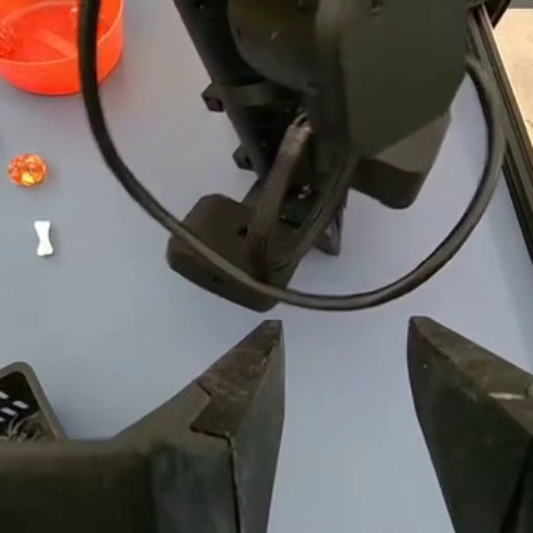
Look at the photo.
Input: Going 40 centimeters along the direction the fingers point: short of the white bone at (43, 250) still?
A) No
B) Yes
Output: A
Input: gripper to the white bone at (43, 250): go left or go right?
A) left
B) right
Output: A
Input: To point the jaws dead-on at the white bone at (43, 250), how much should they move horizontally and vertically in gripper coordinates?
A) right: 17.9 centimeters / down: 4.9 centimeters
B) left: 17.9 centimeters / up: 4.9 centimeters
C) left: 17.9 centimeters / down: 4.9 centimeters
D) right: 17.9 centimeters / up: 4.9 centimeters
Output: C
